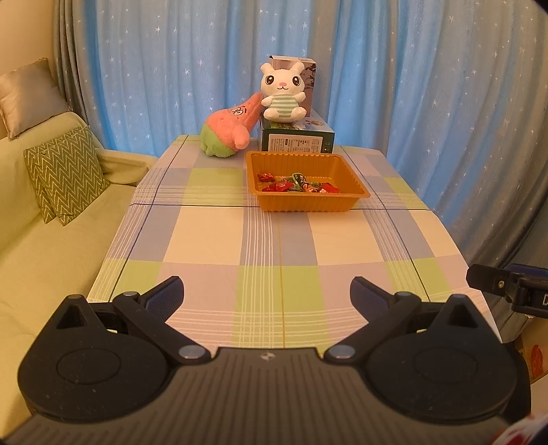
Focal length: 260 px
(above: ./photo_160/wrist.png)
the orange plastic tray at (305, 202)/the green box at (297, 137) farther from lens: green box
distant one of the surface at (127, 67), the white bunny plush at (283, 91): surface at (127, 67)
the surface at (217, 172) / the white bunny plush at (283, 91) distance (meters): 0.297
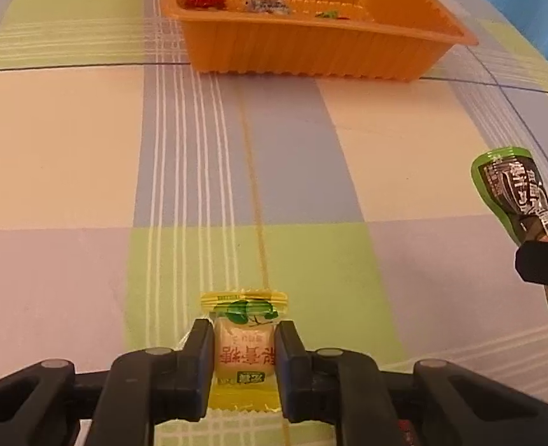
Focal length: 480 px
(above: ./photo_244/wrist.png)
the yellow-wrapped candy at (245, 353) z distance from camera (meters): 0.144
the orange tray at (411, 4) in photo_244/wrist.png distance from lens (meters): 0.446
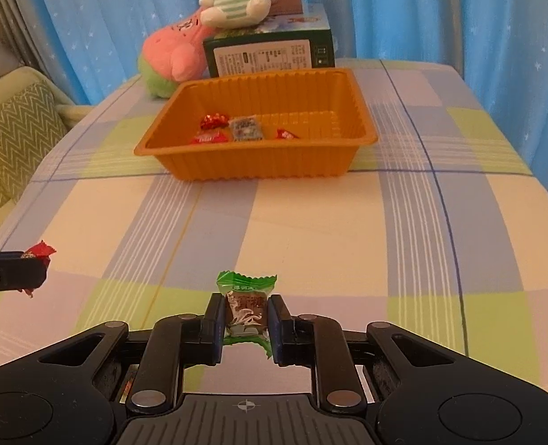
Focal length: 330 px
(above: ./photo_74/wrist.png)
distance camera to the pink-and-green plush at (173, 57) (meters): 0.541
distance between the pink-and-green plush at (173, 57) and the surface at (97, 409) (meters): 0.617
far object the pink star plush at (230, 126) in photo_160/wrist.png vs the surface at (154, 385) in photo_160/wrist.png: pink star plush at (230, 126) in photo_160/wrist.png
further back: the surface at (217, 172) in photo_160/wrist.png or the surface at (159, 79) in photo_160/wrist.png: surface at (159, 79) in photo_160/wrist.png
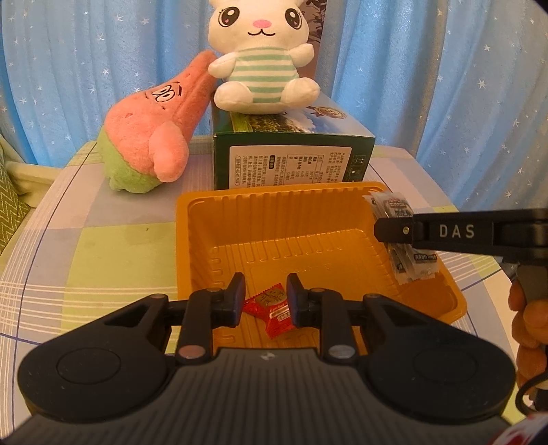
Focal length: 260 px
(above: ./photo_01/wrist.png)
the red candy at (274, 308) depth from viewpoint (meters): 0.235
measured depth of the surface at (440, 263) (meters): 0.239
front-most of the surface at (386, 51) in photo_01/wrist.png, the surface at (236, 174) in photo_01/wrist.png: surface at (236, 174) in photo_01/wrist.png
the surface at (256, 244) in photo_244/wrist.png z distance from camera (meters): 0.285
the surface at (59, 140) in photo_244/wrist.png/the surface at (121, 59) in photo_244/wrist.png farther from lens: surface at (121, 59) in photo_244/wrist.png
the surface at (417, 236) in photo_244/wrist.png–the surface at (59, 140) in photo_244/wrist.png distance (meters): 0.258
